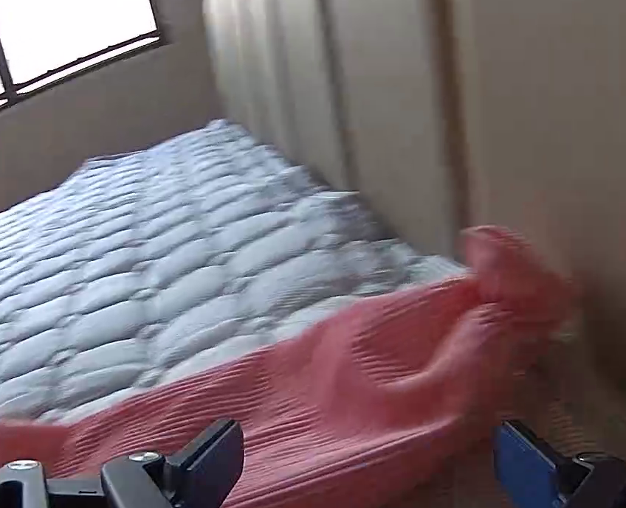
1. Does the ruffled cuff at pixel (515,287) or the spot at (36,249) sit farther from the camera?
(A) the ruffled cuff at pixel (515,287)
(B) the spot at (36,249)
B
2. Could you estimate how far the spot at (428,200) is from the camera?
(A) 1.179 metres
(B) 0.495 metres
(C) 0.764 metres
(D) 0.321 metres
D
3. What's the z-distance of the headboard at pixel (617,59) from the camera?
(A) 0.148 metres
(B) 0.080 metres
A
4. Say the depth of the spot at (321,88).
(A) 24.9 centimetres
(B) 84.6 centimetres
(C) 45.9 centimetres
C
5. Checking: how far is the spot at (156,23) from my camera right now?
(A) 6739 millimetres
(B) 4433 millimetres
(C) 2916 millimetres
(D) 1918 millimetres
D
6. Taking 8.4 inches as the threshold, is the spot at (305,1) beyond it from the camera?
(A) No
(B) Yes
B
